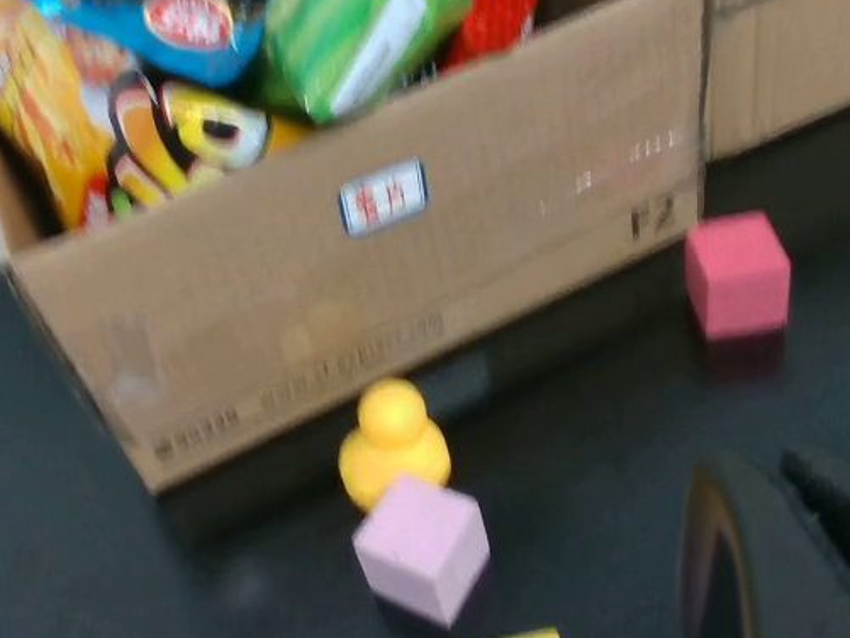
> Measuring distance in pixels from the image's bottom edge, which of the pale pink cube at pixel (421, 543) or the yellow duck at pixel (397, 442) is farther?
The yellow duck
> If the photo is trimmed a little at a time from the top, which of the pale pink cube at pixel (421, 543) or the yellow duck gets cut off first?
The yellow duck
